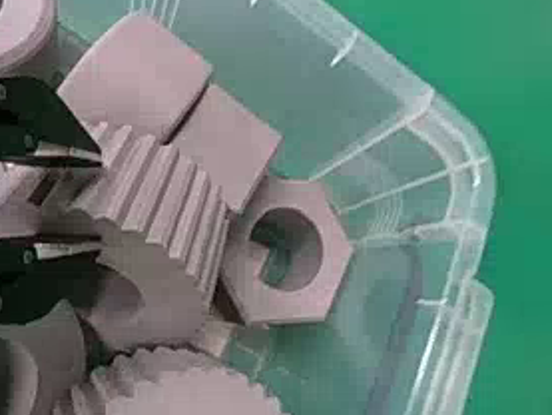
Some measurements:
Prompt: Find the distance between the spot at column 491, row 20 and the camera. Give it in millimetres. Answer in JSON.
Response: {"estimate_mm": 480}

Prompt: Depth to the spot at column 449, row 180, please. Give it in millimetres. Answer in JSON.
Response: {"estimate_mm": 226}

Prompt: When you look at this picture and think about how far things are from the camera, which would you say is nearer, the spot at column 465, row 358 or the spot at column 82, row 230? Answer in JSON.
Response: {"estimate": "spot at column 82, row 230"}

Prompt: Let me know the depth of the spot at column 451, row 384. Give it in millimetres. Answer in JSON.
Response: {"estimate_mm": 186}

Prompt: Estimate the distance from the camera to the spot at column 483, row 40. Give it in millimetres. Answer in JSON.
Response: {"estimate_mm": 468}

